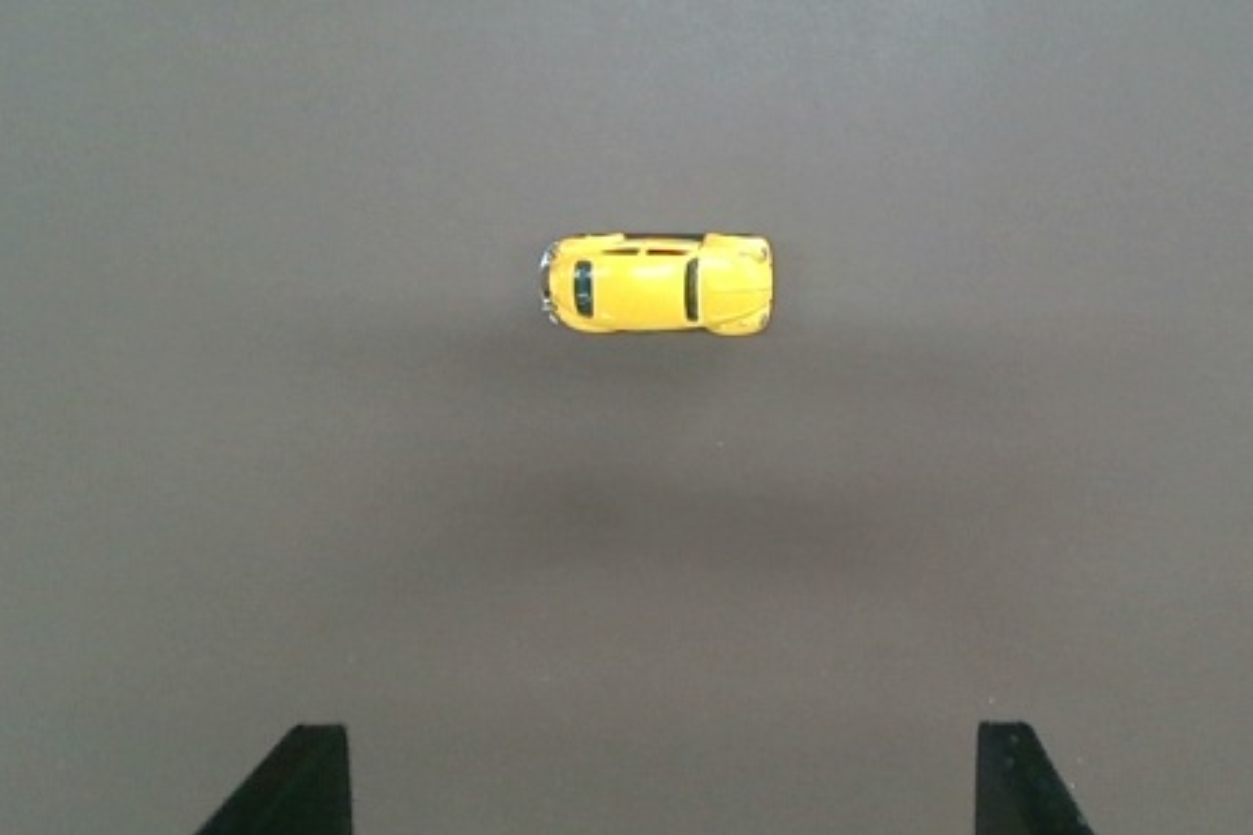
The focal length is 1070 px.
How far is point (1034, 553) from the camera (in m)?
0.546
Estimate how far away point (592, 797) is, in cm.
57.9
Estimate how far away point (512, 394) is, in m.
0.533
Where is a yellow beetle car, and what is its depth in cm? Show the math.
Pixel: (605, 281)
Endpoints: (542, 284), (770, 284)
Size in the image = 770 − 542 = 228 px
Physical size ≈ 10.7 cm
Depth = focal length × physical size ÷ size in the image = 1070 × 10.7 ÷ 228 = 50.2 cm
